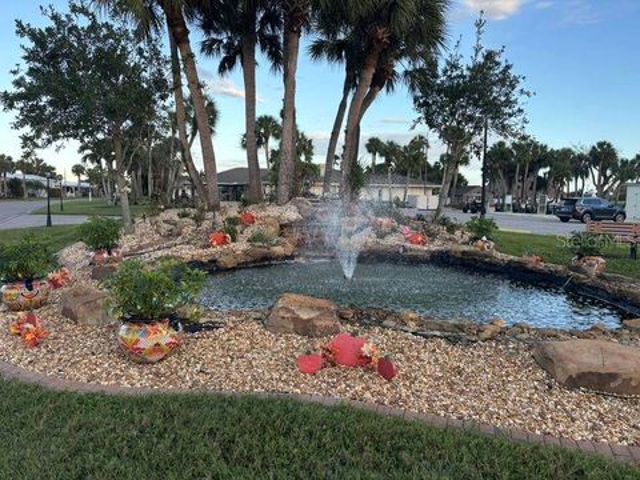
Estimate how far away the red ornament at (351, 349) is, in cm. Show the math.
Edges: (328, 343), (367, 343)
Actual size ≈ 32.7 cm
Size in the image = 367 − 328 = 39 px
Focal length ≈ 500 px
Depth = focal length × actual size / size in the image = 500 × 32.7 / 39 = 419.2 cm
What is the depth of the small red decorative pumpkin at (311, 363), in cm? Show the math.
Edges: (296, 362), (323, 362)
Actual size ≈ 22.2 cm
Size in the image = 323 − 296 = 27 px
Depth = focal length × actual size / size in the image = 500 × 22.2 / 27 = 411.1 cm
